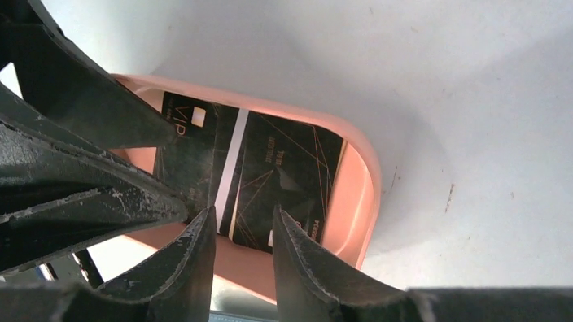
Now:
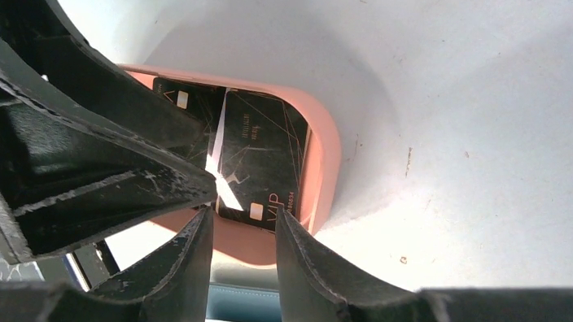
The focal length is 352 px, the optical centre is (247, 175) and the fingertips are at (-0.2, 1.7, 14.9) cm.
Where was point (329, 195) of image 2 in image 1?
[362, 228]
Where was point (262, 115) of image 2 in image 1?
[289, 140]
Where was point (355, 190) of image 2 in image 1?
[389, 223]
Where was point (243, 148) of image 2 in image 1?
[266, 173]
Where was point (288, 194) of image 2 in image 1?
[313, 223]
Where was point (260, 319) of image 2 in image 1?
out of view
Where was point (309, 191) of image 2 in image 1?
[339, 220]
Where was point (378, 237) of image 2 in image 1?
[409, 271]
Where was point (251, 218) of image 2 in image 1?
[269, 246]
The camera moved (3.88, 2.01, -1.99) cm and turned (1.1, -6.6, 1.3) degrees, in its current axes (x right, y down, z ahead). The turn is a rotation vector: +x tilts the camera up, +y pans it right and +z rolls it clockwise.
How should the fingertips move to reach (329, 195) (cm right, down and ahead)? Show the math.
Same point in image 1: (362, 228)
Lens distortion: small
With the camera's turn undone = (362, 228) rotated by (-1.1, 6.6, -1.3) degrees = (411, 234)
Disparity in x = 411 − 329 = 82 px
Pixels from centre = 411 − 247 = 164 px
Depth = (focal length × move right − pixels from centre × move ahead) ÷ disparity = (352 × 3.88 − 164 × (-1.99)) ÷ 82 = (1365.76 − (-326.36)) ÷ 82 = 1692.12 ÷ 82 = 20.6 cm
Right of the camera = (x − centre x) × depth ÷ focal length = (329 − 247) × 20.6 ÷ 352 = 4.8 cm
Down from the camera = (y − centre y) × depth ÷ focal length = (195 − 175) × 20.6 ÷ 352 = 1.2 cm
Offset = (right, down, depth) − fingertips = (4.8, 1.2, 20.6) − (-0.2, 1.7, 14.9) = (5.0, -0.5, 5.7) cm
Is that point where the fingertips would close? no
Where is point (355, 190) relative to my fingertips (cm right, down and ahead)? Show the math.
Same point in image 1: (389, 223)
Lens distortion: small
With the camera's turn undone = (389, 223) rotated by (-1.1, 6.6, -1.3) degrees = (440, 229)
Disparity in x = 440 − 355 = 85 px
Pixels from centre = 440 − 247 = 193 px
Depth = (focal length × move right − pixels from centre × move ahead) ÷ disparity = (352 × 3.88 − 193 × (-1.99)) ÷ 85 = (1365.76 − (-384.07)) ÷ 85 = 1749.83 ÷ 85 = 20.6 cm
Right of the camera = (x − centre x) × depth ÷ focal length = (355 − 247) × 20.6 ÷ 352 = 6.3 cm
Down from the camera = (y − centre y) × depth ÷ focal length = (190 − 175) × 20.6 ÷ 352 = 0.9 cm
Offset = (right, down, depth) − fingertips = (6.3, 0.9, 20.6) − (-0.2, 1.7, 14.9) = (6.5, -0.8, 5.7) cm
Is that point where the fingertips would close? no
